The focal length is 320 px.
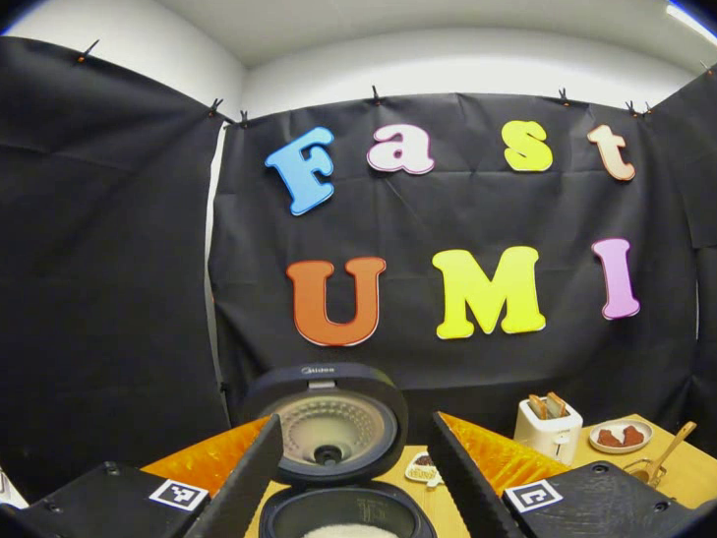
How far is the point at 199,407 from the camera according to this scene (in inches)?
33.18

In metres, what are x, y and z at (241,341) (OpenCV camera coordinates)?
(-0.388, 0.268, 0.960)

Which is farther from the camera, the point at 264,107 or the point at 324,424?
the point at 264,107

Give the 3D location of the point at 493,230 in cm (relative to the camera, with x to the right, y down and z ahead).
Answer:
(40.6, -13.6, 88.5)

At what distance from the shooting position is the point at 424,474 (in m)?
0.572

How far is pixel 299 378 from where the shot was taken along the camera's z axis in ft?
1.029

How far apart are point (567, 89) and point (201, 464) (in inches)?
61.83

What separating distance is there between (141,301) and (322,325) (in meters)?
0.558

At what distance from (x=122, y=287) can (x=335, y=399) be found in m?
0.744

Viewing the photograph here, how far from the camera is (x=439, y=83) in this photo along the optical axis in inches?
42.44

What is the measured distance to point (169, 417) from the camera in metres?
0.743

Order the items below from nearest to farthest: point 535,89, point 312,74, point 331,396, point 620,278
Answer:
point 331,396
point 620,278
point 535,89
point 312,74

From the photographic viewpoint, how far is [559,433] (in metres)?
0.459

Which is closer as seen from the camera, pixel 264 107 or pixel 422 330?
pixel 422 330

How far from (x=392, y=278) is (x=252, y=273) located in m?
0.450

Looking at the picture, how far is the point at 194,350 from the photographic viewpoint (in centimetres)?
88.0

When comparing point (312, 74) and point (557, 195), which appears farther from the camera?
point (312, 74)

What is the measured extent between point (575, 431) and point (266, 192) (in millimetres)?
1181

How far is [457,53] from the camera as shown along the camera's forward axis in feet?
3.628

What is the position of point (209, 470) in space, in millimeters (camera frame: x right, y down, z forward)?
(-54, 80, 81)

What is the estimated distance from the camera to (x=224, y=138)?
107.9cm

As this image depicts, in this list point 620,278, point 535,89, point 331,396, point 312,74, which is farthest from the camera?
point 312,74

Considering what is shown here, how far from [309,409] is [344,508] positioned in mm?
219
